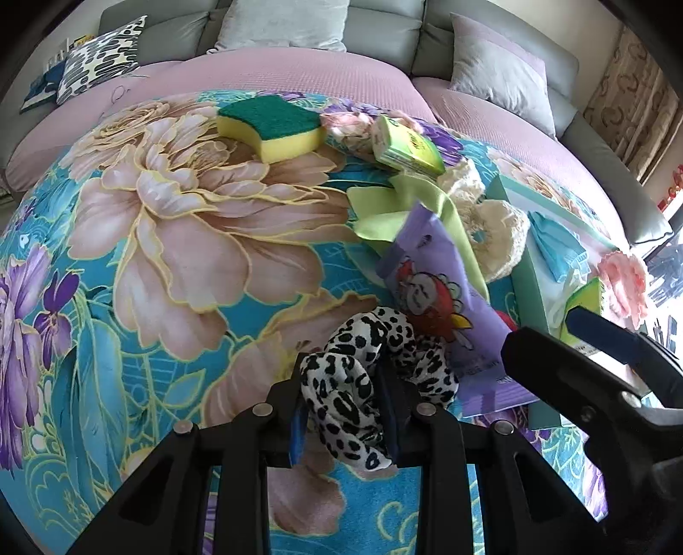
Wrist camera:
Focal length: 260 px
<question>What's the camera depth reading for the black-and-white spotted scrunchie at column 341, row 384?
[A] 4.7 cm [B] 9.4 cm [C] 2.3 cm [D] 18.9 cm</question>
<answer>B</answer>
<question>Tell me the distance from the viewpoint to the spot at column 489, row 384.
[A] 5.4 cm [B] 9.2 cm [C] 3.2 cm</question>
<answer>B</answer>
<question>need distance the black-and-white spotted scrunchie at column 341, row 384 to the spot at column 501, row 258
[A] 1.7 cm [B] 13.0 cm [C] 6.6 cm [D] 3.4 cm</question>
<answer>B</answer>
<question>What's the camera depth reading for the spot at column 447, row 312?
[A] 14.5 cm [B] 6.9 cm [C] 4.8 cm [D] 10.0 cm</question>
<answer>D</answer>
<question>Tell me which of the spot at column 536, row 425 and the spot at column 332, row 395 sits nearer to the lens.
[A] the spot at column 536, row 425 [B] the spot at column 332, row 395</question>
<answer>B</answer>
